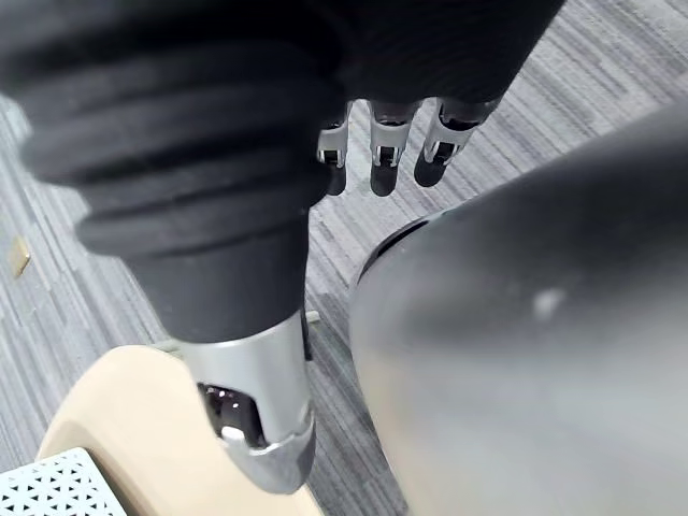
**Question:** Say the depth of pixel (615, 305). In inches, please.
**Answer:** approximately 2.7 in

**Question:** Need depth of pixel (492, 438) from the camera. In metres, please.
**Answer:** approximately 0.087 m

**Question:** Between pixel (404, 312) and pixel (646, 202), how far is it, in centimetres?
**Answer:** approximately 6.7 cm

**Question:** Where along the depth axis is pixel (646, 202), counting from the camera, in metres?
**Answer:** approximately 0.069 m

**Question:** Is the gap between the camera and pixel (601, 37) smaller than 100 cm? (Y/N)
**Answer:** Y

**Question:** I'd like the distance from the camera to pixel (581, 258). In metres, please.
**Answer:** approximately 0.076 m

